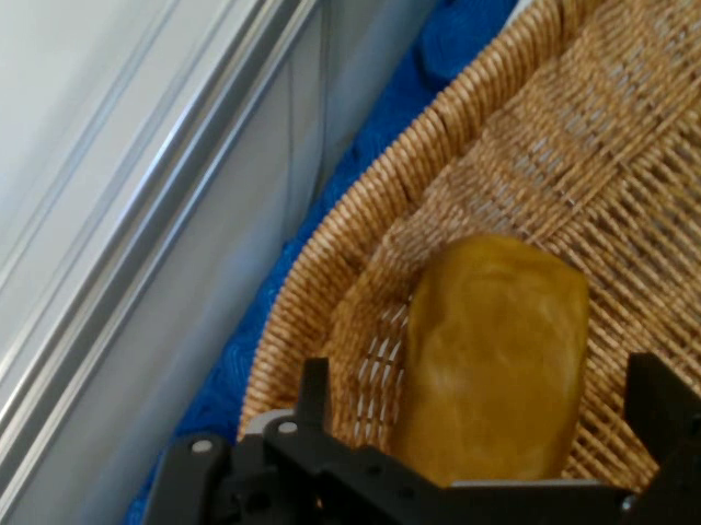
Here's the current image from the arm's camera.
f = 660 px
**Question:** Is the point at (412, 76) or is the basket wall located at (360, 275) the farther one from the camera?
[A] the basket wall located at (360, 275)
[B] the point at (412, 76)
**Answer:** B

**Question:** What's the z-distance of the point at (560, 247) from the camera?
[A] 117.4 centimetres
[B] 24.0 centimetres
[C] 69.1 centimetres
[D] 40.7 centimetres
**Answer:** B

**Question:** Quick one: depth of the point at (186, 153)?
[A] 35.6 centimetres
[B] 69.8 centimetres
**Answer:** A

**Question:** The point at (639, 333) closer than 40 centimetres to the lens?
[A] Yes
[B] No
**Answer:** A

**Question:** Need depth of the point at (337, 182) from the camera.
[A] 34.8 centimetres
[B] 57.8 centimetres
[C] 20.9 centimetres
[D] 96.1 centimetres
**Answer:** B

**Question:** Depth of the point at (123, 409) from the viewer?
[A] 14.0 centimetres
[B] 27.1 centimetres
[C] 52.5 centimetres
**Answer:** C

